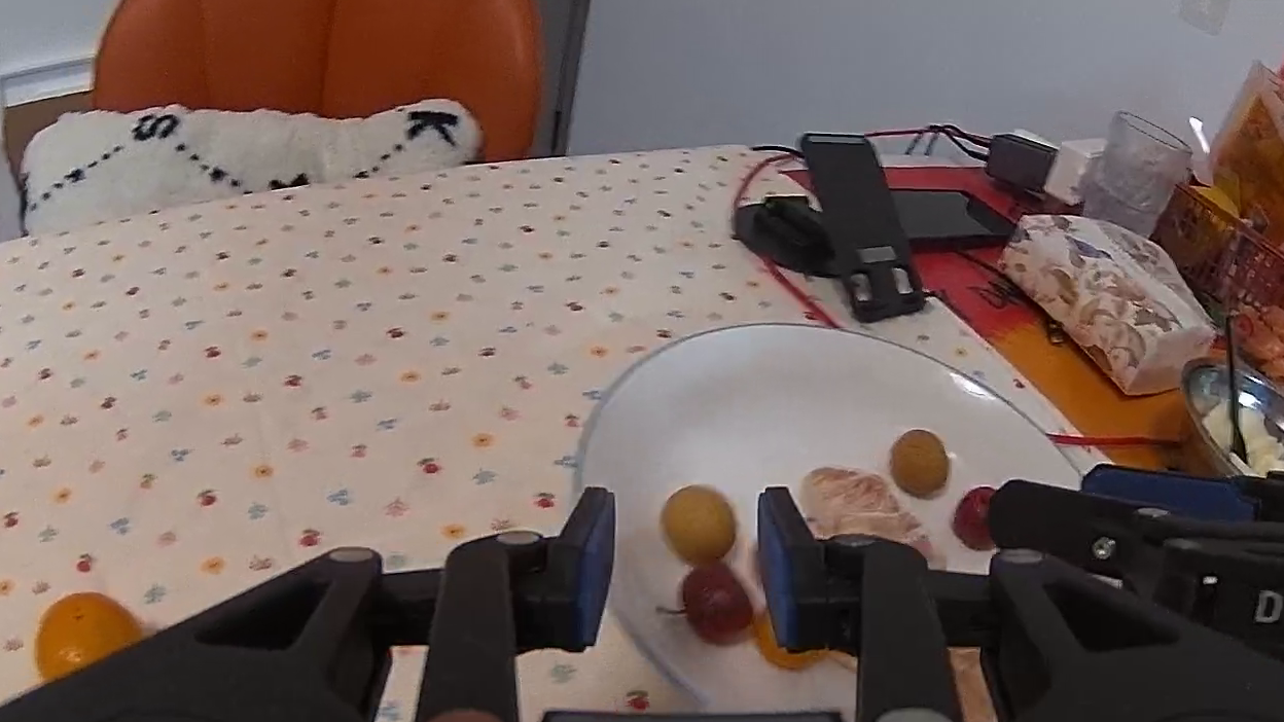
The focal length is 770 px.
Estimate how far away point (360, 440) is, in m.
0.277
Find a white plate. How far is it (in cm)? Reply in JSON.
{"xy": [742, 409], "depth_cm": 31.2}
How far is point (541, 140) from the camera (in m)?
1.871
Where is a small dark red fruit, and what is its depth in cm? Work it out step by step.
Position in the image: (713, 596)
Endpoints: (686, 619), (744, 590)
Size in pixels = √((744 − 686)² + (619 − 590)²) = 65 px
True size ≈ 2.0 cm
Depth = focal length × true size / size in pixels = 770 × 2.0 / 65 = 23.7 cm
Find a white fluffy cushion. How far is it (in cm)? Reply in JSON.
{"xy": [91, 168], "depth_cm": 52.3}
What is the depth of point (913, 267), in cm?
45.8
